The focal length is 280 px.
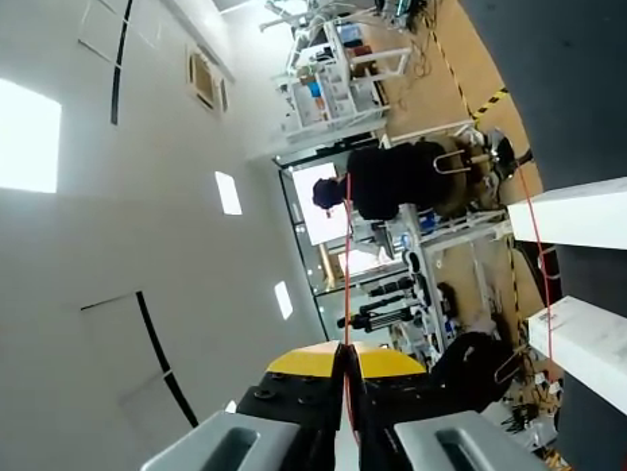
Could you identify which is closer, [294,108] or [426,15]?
[426,15]

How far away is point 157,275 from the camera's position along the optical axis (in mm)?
1957

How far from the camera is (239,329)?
9.940 ft

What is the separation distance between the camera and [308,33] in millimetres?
2079

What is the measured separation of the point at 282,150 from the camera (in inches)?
189.48

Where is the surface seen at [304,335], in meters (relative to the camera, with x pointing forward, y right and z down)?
(5.442, -0.220, 1.988)

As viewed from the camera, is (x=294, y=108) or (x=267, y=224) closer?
(x=294, y=108)

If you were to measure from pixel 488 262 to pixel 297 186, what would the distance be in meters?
1.826

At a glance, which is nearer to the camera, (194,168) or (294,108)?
(194,168)

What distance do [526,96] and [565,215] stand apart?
0.263 metres

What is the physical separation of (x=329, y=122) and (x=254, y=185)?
5.662 feet

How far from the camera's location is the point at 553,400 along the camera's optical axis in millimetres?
1262

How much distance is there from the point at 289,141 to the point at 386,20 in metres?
2.804

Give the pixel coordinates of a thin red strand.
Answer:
(347, 282)

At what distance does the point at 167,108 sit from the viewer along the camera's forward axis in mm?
2504

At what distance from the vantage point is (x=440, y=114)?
92.04 inches

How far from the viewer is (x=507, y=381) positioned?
1.407 m

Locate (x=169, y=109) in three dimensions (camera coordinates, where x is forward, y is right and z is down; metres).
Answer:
(2.526, -1.570, -1.285)
